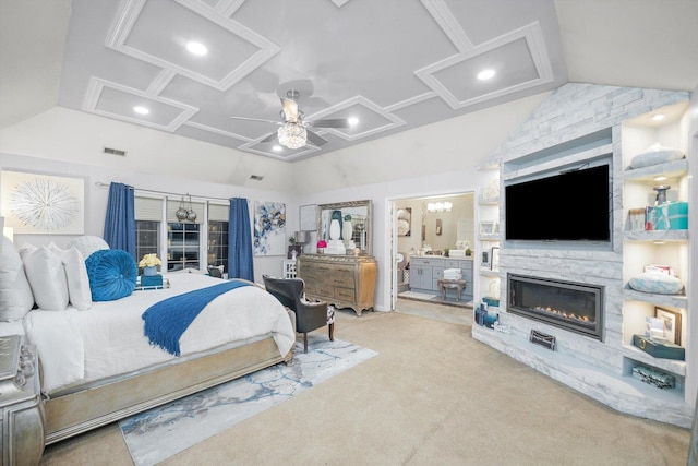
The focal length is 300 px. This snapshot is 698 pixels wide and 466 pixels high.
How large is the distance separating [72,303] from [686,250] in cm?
474

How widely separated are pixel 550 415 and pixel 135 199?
19.9 ft

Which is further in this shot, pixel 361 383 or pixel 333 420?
pixel 361 383

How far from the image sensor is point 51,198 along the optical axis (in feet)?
13.6

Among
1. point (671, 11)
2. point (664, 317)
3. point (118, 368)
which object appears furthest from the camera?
point (664, 317)

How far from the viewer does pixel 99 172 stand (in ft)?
15.0

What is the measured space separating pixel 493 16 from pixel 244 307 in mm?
3055

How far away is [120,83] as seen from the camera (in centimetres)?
308

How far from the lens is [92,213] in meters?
4.53

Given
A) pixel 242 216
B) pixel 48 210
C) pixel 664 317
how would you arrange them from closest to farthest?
pixel 664 317 → pixel 48 210 → pixel 242 216

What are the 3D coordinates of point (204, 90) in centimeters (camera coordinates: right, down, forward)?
(-155, -153, 321)

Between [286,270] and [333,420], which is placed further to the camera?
[286,270]

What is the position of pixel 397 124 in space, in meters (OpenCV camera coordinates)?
(0.68, -1.51, 4.19)

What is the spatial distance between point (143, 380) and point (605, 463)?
311 centimetres

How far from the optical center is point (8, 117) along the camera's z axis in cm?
328

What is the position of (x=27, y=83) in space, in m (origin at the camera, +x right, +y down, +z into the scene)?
(-2.96, -1.38, 2.75)

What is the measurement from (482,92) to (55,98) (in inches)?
187

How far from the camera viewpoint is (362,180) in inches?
229

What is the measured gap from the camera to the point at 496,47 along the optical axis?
2.46 m

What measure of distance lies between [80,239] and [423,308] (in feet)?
18.1

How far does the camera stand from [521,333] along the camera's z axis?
11.7 ft

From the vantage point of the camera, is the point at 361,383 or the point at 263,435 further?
the point at 361,383

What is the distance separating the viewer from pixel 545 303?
341cm
